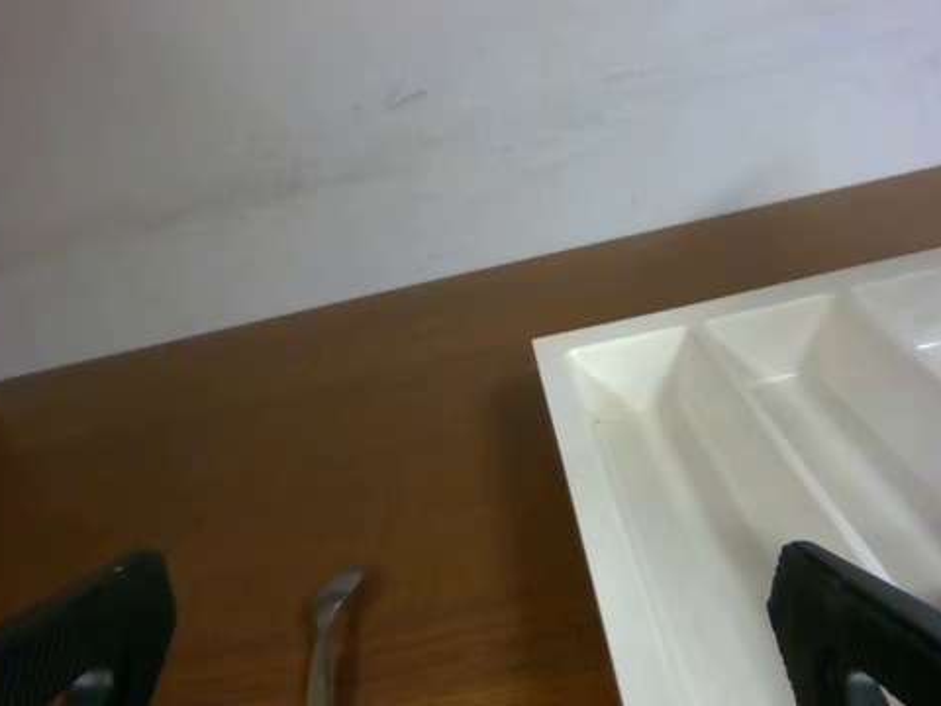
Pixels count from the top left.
lateral gap to the spoon @ column 338, row 591: Left by 0.07 m
depth to the spoon @ column 338, row 591: 0.32 m
EE vertical move in image to aim at the spoon @ column 338, row 591: Down
